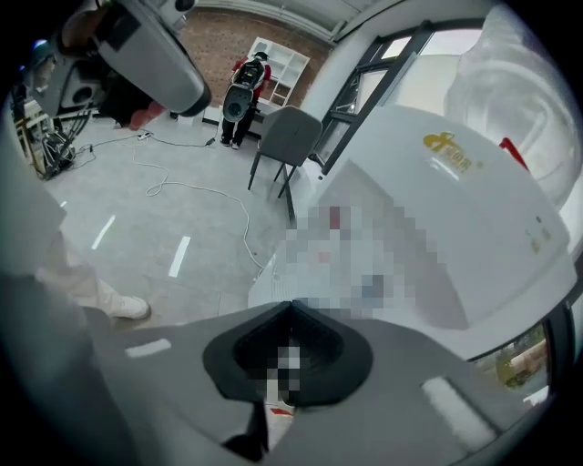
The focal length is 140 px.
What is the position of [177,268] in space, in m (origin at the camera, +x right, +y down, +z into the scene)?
(-0.603, 0.184, 0.593)

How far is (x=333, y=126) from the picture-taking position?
1.641 m

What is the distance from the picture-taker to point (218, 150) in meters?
1.523

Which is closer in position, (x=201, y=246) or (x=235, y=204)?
(x=201, y=246)

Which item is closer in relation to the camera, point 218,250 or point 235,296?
point 235,296

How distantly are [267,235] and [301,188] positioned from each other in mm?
515

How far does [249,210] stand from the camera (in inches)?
43.44

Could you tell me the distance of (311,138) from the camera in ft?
2.903

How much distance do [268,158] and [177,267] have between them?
1.926 metres

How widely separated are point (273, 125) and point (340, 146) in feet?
2.522

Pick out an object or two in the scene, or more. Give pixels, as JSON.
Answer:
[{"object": "person", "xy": [245, 86]}]

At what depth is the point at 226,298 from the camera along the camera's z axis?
624mm

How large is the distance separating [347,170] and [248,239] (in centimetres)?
83.7

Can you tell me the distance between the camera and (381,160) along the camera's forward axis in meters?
0.133

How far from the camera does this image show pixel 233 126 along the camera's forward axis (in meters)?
1.592

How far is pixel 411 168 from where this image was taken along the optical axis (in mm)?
101

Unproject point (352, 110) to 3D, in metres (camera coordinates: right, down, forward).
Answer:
(0.743, -1.504, 1.266)

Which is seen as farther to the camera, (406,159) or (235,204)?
(235,204)
